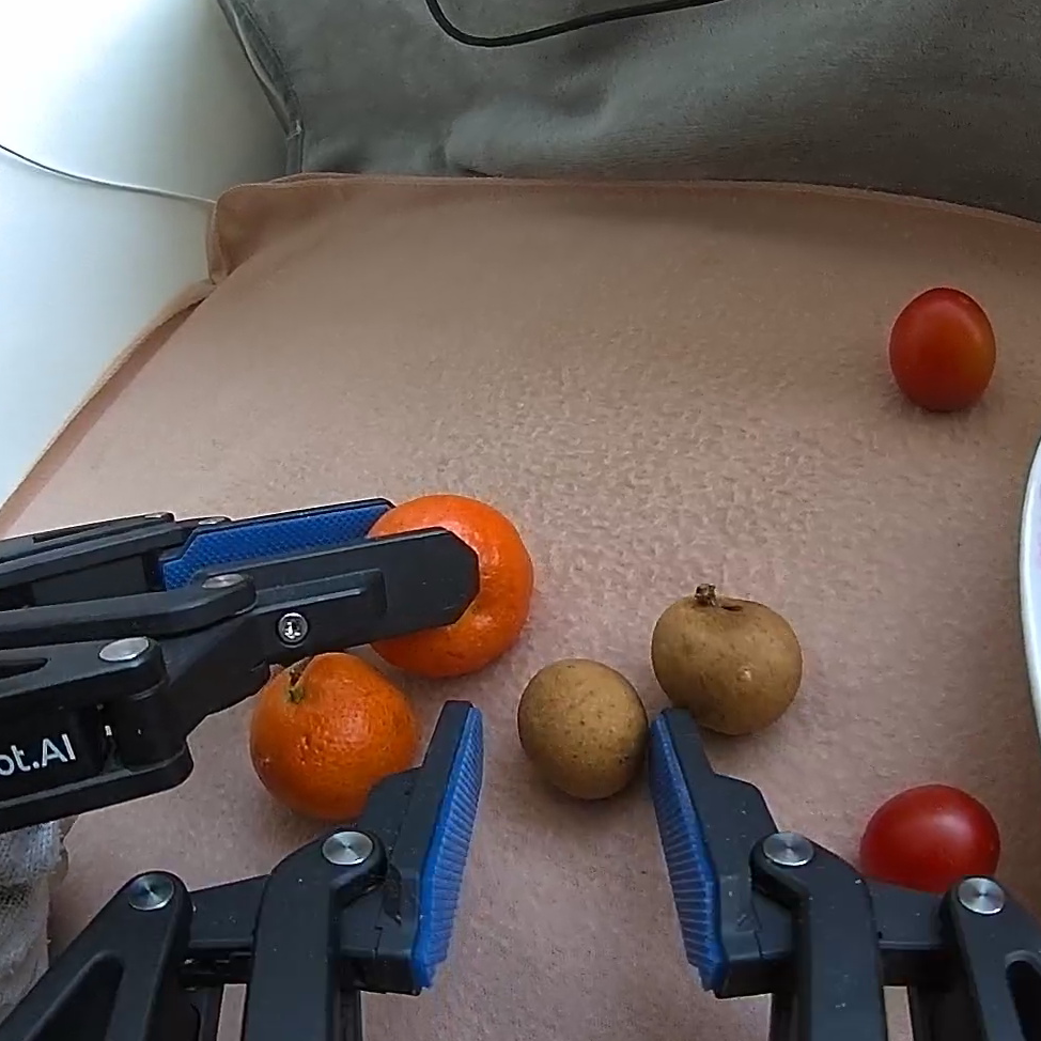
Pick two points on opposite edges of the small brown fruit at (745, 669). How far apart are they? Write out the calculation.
Physical size ≈ 2.9 cm
Endpoints: (652, 636), (798, 689)
Size in the image = sqrt((798 - 652)^2 + (689 - 636)^2) = 155 px
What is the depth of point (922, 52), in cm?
13.0
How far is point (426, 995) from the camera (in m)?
0.107
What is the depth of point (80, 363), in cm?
29.4
